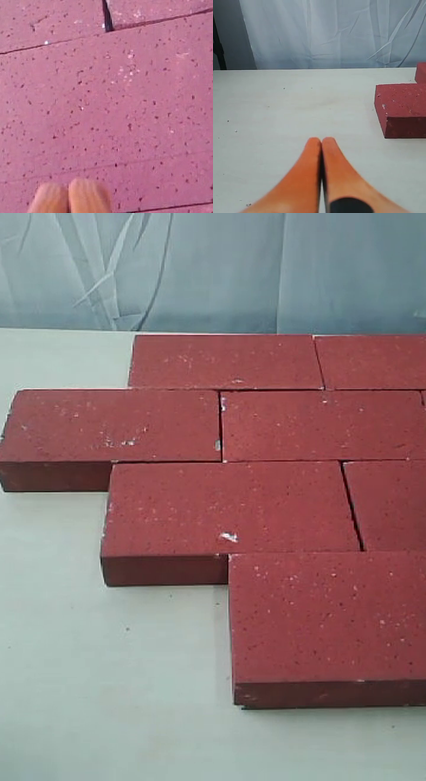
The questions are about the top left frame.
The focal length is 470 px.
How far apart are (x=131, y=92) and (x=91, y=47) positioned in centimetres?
4.5

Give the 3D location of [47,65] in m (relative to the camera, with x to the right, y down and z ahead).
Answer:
(-0.040, -0.028, 0.316)

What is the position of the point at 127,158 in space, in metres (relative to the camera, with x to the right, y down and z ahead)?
(0.012, 0.030, 0.278)

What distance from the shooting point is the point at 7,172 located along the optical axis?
29.0 cm

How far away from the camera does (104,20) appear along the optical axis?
0.32 metres

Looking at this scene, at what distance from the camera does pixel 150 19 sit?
1.035 feet

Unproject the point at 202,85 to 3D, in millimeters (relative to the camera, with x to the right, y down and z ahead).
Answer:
(58, -13, 288)

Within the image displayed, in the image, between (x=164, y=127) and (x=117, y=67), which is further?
(x=117, y=67)

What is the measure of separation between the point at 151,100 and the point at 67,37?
7.7cm

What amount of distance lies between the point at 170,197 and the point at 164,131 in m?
0.04

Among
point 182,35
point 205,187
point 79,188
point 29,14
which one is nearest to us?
point 79,188

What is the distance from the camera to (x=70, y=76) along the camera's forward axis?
0.31 metres

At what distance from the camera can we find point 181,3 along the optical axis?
31.6 centimetres

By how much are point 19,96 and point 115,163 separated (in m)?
0.08

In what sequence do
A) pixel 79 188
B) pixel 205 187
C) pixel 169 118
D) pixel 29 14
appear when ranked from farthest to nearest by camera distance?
pixel 29 14
pixel 169 118
pixel 205 187
pixel 79 188

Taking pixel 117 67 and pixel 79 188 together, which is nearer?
pixel 79 188

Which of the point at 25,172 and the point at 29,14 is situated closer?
the point at 25,172

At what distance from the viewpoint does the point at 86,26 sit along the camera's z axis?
324 mm

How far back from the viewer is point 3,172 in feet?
0.95

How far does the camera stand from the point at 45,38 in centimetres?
32.7

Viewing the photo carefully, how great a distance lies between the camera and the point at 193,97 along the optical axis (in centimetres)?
28.6

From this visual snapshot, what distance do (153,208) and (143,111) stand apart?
59mm

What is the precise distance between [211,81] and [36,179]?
12.1cm
